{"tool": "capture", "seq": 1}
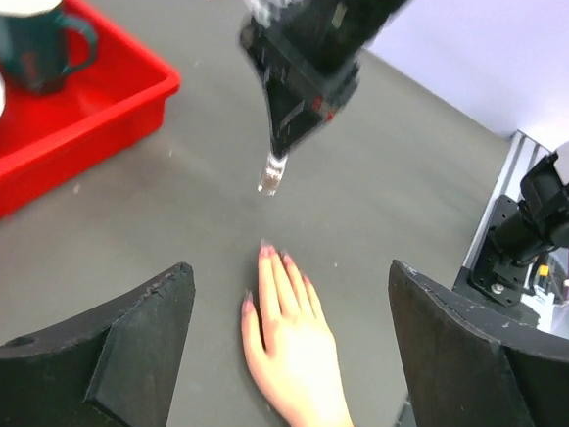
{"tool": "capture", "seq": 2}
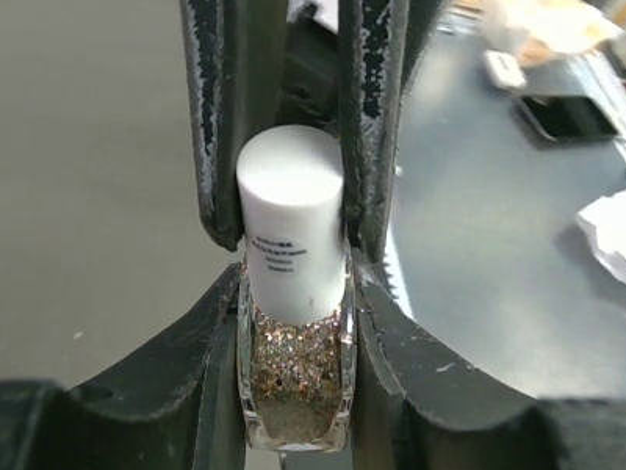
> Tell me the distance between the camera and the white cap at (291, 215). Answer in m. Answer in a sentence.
I'd estimate 0.082 m.
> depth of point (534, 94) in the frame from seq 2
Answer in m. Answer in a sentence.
Point (534, 94) in the frame from seq 2 sits about 0.779 m away.
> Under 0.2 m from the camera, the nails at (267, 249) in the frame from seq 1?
No
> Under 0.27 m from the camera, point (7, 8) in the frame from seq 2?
No
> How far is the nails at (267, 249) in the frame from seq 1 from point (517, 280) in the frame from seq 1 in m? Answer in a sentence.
The distance is about 0.340 m.
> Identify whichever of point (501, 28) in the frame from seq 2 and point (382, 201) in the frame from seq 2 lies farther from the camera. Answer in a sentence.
Point (501, 28) in the frame from seq 2 is further.
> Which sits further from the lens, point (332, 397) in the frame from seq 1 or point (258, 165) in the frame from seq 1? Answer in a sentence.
Point (258, 165) in the frame from seq 1 is the more distant one.
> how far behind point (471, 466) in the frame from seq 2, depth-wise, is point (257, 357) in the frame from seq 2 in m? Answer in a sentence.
It's 0.056 m deeper.
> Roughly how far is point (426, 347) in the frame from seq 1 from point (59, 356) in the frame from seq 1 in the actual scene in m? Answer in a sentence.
They're about 0.089 m apart.
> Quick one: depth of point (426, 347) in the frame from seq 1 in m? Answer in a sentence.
I'd say 0.105 m.
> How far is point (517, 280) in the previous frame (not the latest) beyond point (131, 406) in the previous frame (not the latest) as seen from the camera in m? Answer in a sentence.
Point (517, 280) in the previous frame (not the latest) sits 0.404 m further back.
